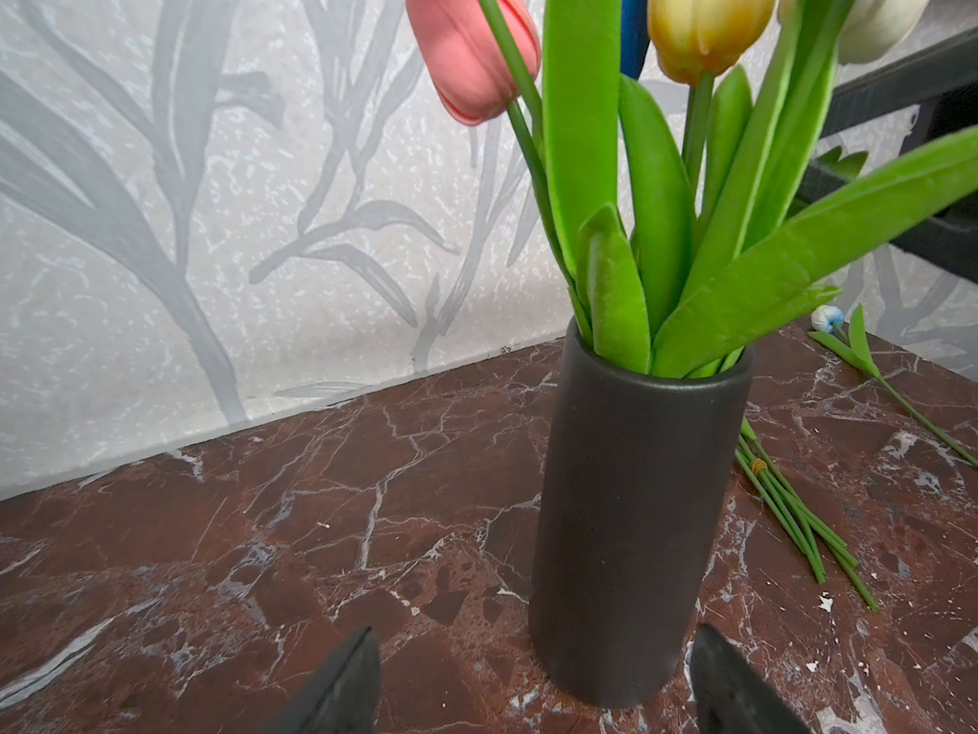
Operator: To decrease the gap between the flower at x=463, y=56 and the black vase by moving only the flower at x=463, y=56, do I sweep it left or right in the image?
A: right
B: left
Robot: A: right
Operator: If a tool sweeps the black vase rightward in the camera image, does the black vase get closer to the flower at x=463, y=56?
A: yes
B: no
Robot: B: no
